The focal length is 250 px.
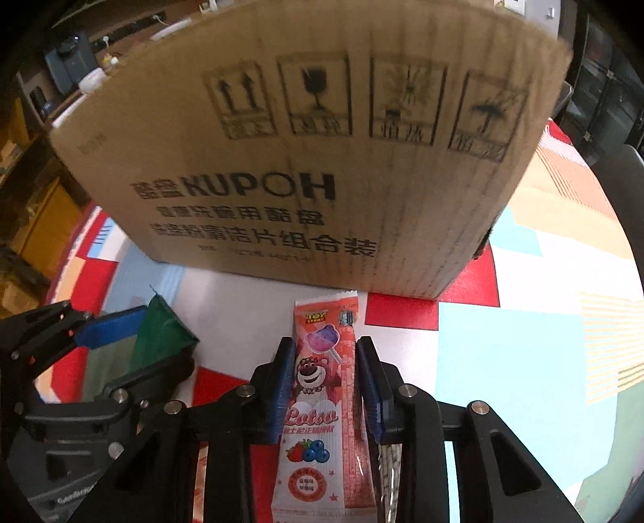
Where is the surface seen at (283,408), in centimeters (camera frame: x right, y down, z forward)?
(-1.6, 5.0, 8.3)

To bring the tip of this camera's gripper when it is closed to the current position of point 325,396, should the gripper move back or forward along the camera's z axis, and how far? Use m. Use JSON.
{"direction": "back", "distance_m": 0.034}

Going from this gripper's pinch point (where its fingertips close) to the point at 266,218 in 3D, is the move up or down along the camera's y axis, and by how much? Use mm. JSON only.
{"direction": "up", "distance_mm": 61}

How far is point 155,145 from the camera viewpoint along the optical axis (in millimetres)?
67

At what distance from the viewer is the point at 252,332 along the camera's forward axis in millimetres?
153

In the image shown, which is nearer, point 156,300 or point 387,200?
point 387,200

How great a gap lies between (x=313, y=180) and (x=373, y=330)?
10.0 cm

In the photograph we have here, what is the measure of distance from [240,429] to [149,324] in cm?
9.9

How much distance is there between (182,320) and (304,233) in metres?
0.124

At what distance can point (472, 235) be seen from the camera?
0.270 feet

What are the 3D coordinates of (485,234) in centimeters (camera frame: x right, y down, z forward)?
(6.2, -1.6, 8.1)

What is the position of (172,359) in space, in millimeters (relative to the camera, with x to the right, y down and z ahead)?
(-79, 42, 105)

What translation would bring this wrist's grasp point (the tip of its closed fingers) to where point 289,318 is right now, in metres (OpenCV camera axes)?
(-0.024, -0.010, 0.026)

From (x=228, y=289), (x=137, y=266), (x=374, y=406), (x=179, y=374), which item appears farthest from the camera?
(x=137, y=266)

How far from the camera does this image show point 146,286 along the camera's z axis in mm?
180

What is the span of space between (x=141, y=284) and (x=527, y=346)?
1.041ft

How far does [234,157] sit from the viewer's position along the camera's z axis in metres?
0.071

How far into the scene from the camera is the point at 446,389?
0.124 meters

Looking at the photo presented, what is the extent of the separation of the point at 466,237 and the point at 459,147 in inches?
1.64

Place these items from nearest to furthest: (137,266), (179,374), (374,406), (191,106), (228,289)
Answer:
(191,106), (374,406), (179,374), (228,289), (137,266)

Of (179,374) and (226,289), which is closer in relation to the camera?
(179,374)

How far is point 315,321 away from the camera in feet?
0.415

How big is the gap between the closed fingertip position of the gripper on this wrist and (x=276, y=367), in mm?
40

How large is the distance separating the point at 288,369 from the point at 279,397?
0.020m

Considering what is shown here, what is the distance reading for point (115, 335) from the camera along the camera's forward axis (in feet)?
0.378

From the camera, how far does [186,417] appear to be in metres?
0.065

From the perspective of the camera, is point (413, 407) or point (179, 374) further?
point (179, 374)
